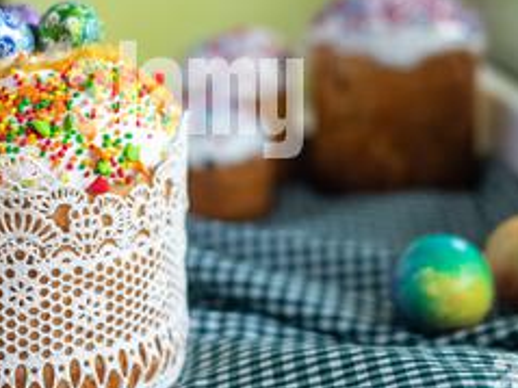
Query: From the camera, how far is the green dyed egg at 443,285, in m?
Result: roughly 0.760 m
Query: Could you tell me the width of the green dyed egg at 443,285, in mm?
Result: roughly 45 mm
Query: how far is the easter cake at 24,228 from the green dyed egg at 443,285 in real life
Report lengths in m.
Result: roughly 0.206 m
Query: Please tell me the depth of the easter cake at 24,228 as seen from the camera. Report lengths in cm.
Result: roughly 65.1 cm
